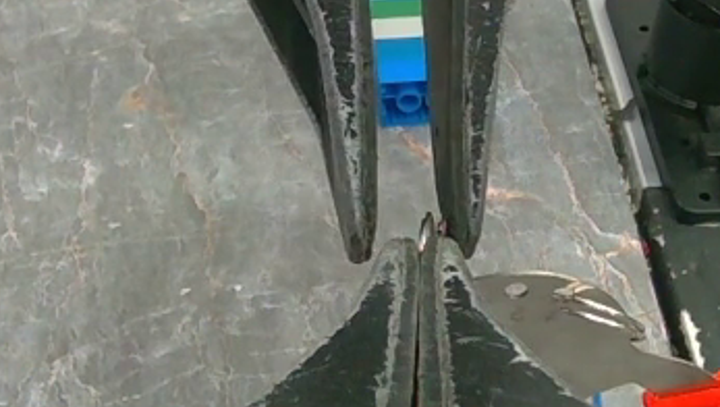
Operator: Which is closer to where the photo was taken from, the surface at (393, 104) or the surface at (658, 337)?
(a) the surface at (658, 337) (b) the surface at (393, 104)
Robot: (a) the surface at (658, 337)
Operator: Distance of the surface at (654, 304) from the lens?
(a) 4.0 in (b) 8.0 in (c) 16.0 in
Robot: (c) 16.0 in
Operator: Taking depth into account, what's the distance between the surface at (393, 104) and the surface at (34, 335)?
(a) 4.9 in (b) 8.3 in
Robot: (b) 8.3 in
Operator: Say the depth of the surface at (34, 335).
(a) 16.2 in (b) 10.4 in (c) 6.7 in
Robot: (a) 16.2 in
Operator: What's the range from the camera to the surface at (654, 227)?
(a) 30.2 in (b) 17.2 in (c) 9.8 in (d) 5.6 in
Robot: (b) 17.2 in
